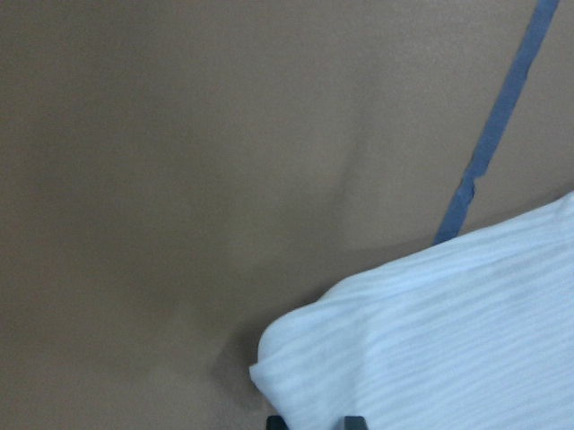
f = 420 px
[INFO] range the surface at (467, 22) to the surface at (524, 330): 13.3 centimeters
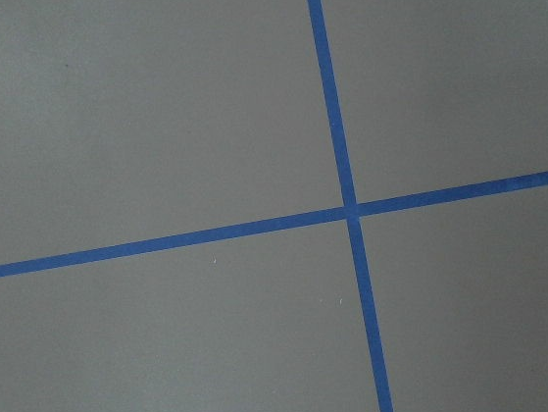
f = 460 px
[INFO] range the surface at (217, 111) to the surface at (119, 208): 11.4 centimeters
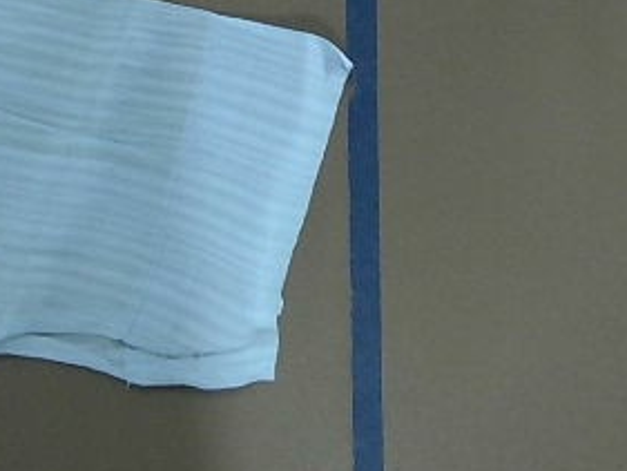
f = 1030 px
[INFO] range the surface at (333, 7) to the surface at (494, 112): 6.3 centimeters
